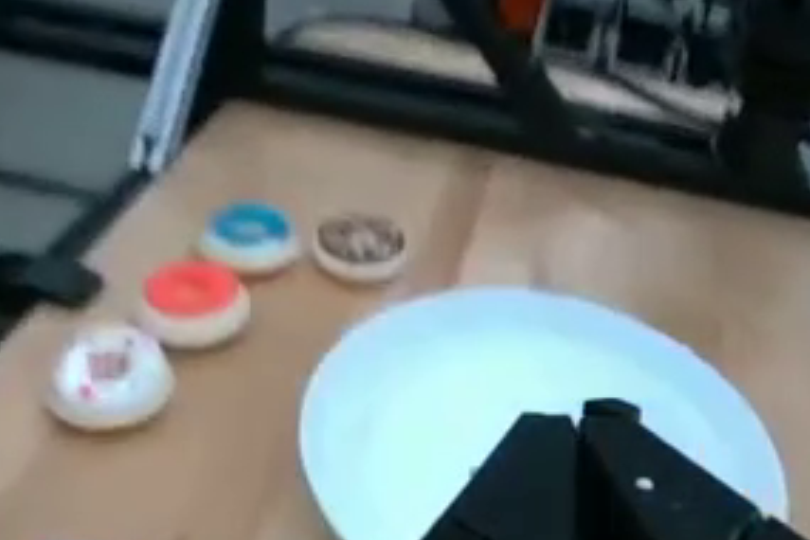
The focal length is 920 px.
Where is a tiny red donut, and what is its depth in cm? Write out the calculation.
Position in the image: (189, 288)
Opposite edges: (146, 288), (240, 288)
Span in the image = 240 - 146 = 94 px
True span ≈ 4.0 cm
Distance from the camera = focal length · true span / span in the image = 920 · 4.0 / 94 = 39.1 cm
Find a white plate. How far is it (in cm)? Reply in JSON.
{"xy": [473, 356], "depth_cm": 41.2}
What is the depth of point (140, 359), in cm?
37.2
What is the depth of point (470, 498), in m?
0.077
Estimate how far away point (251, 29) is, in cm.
58.3
